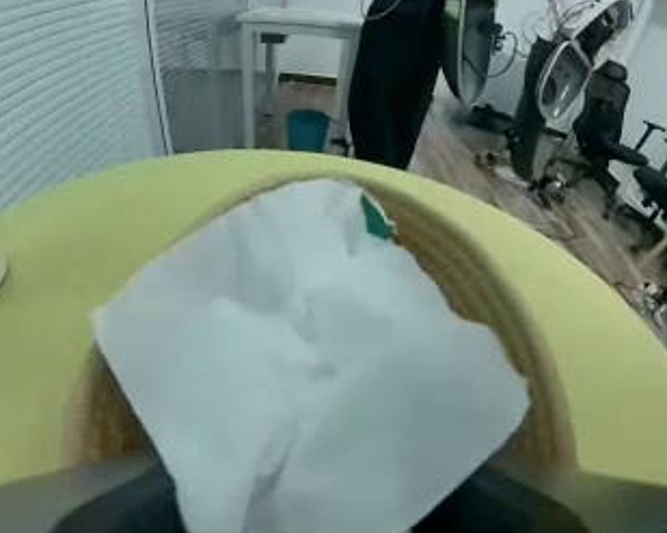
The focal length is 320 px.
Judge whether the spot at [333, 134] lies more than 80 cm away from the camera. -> yes
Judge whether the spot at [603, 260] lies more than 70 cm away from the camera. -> yes
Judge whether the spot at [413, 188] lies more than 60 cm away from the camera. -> no
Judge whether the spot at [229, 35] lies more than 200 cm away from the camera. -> no
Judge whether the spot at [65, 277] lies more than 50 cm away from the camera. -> no
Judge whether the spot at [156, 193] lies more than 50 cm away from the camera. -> no
